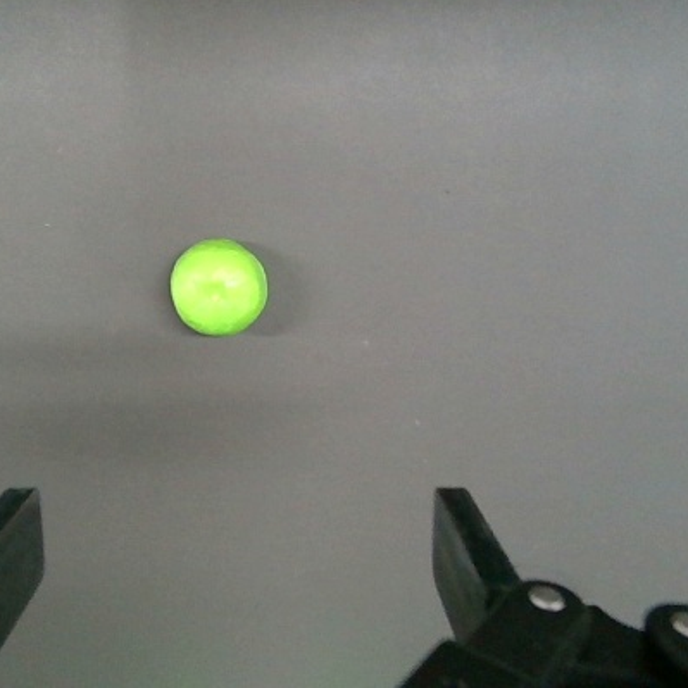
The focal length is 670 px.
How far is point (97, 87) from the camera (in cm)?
54.9
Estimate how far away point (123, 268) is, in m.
0.576
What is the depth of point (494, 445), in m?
0.599
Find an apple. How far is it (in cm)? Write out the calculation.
Position in the image: (221, 287)
Endpoints: (169, 287), (268, 287)
Size in pixels = 268 - 169 = 99 px
Actual size ≈ 7.6 cm
Depth = focal length * actual size / size in pixels = 670 * 7.6 / 99 = 51.4 cm
